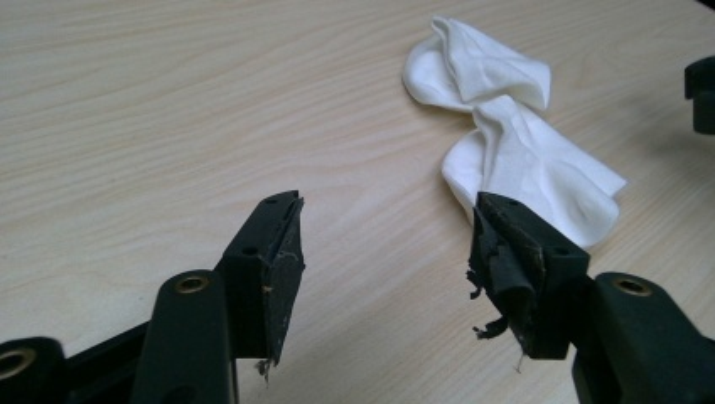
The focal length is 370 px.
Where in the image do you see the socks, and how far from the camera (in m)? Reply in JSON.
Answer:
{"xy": [513, 142], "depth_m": 0.194}

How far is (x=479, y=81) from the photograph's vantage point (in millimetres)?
220

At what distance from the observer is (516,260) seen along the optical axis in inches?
3.17

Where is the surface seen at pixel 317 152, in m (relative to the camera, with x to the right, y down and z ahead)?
(-0.020, -0.026, 0.193)

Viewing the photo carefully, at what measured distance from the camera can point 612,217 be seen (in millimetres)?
175

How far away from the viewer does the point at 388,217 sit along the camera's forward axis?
0.177 metres

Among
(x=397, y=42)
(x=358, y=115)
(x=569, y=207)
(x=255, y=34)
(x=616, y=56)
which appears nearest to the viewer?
(x=569, y=207)

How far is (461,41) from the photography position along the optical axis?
23.3cm

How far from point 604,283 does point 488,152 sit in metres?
0.140

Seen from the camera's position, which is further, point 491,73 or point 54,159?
point 491,73

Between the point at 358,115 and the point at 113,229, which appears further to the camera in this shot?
the point at 358,115

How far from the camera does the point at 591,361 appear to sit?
0.220 ft

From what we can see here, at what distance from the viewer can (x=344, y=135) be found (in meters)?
0.204

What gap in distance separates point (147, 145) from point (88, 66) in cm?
7.0

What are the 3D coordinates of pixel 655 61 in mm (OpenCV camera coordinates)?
(268, -125, 324)

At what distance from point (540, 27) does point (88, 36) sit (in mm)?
349

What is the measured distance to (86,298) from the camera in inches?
5.22

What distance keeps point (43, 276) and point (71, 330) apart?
2.6 centimetres
